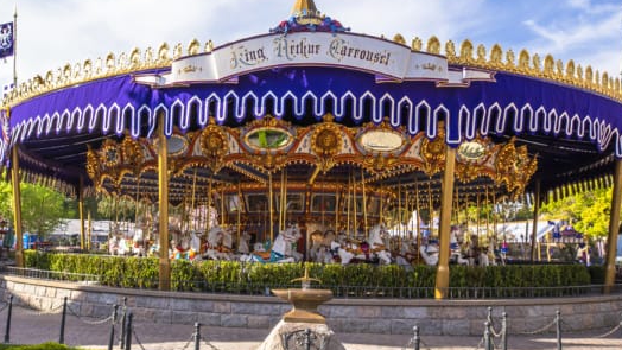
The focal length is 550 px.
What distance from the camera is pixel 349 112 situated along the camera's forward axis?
15034mm

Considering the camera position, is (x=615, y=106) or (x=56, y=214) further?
(x=56, y=214)

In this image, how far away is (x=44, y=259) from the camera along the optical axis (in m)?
18.8

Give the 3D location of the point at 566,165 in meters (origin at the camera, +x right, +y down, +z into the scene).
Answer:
(10.72, -0.40, 22.61)

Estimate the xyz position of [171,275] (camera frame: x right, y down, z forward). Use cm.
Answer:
(-379, 275, 1494)

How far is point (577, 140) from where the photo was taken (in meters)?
16.0

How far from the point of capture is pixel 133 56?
51.6 ft

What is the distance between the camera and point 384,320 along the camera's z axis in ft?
43.4

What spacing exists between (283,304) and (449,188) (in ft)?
17.1

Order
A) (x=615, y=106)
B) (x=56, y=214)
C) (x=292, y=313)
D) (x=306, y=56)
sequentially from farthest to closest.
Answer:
(x=56, y=214) → (x=615, y=106) → (x=306, y=56) → (x=292, y=313)

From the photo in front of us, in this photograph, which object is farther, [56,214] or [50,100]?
[56,214]

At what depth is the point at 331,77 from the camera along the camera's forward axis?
539 inches

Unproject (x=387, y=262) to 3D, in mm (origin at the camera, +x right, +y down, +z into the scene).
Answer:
(2293, 2623, 16222)

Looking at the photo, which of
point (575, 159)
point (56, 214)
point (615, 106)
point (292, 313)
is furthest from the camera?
point (56, 214)

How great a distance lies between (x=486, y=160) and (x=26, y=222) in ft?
157

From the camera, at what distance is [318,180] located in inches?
837

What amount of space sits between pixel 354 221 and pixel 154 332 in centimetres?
991

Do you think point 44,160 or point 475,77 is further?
point 44,160

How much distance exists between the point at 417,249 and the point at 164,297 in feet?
30.0

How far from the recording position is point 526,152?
18805 mm

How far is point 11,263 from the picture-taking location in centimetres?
2280

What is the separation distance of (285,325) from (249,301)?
5.64 metres

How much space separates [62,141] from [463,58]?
14.7m
